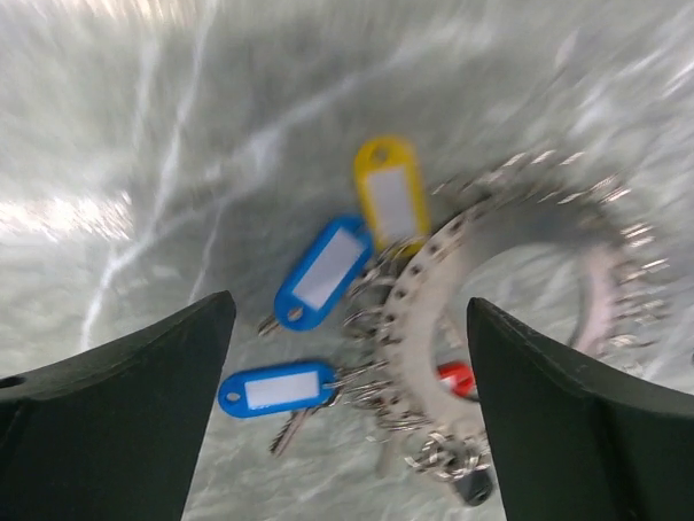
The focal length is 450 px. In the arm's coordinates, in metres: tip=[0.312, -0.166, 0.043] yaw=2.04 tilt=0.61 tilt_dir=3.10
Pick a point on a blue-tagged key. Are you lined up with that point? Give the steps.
Blue-tagged key: pixel (335, 258)
Going straight down, the gripper lands at: (326, 269)
Error right in the picture ≈ 0.003 m
Error up in the picture ≈ 0.004 m
Picture right, in the arm's axes = (cos(yaw), sin(yaw)) = (cos(2.04), sin(2.04)) = (-0.452, 0.892)
Picture up, in the arm's axes = (-sin(yaw), cos(yaw)) = (-0.892, -0.452)
Move = error right · picture right + error up · picture up = 0.003 · (-0.452, 0.892) + 0.004 · (-0.892, -0.452) = (-0.005, 0.001) m
New position = tip + move = (0.312, -0.166) + (-0.005, 0.001) = (0.307, -0.165) m
Distance to move = √((-0.005)² + 0.001²) = 0.005 m
Lined up (within 0.02 m)? 0.005 < 0.02, so yes
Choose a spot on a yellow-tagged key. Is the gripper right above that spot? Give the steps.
Yellow-tagged key: pixel (388, 180)
Going straight down, the gripper lands at: (326, 269)
Error right in the picture ≈ 0.025 m
Error up in the picture ≈ 0.033 m
Picture right, in the arm's axes = (cos(yaw), sin(yaw)) = (cos(2.04), sin(2.04)) = (-0.452, 0.892)
Picture up, in the arm's axes = (-sin(yaw), cos(yaw)) = (-0.892, -0.452)
Move = error right · picture right + error up · picture up = 0.025 · (-0.452, 0.892) + 0.033 · (-0.892, -0.452) = (-0.041, 0.007) m
New position = tip + move = (0.312, -0.166) + (-0.041, 0.007) = (0.271, -0.159) m
Distance to move = √((-0.041)² + 0.007²) = 0.042 m
Lined up (within 0.02 m)? 0.042 ≥ 0.02, so no
